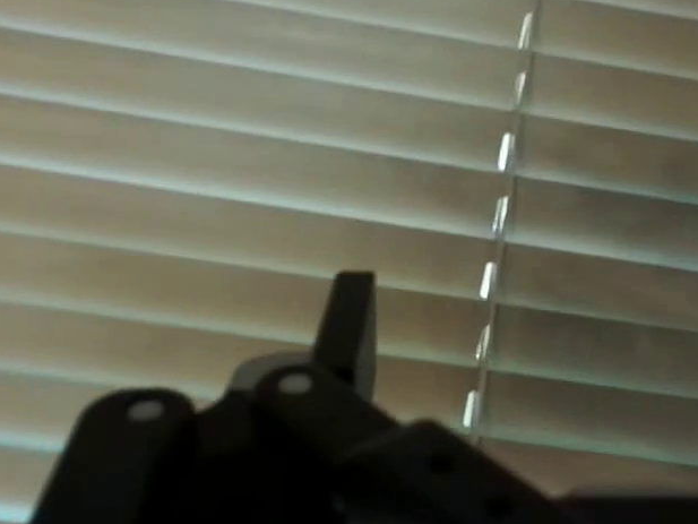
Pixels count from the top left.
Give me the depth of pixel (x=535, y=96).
Roughly 24.0 centimetres from the viewpoint.
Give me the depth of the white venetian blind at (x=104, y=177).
Roughly 24.1 centimetres from the viewpoint.
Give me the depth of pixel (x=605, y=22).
Roughly 24.1 centimetres from the viewpoint.
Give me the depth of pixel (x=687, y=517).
Roughly 9.0 centimetres from the viewpoint.
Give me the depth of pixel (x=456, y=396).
Roughly 23.8 centimetres from the viewpoint.
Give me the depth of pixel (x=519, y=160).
Roughly 24.0 centimetres from the viewpoint.
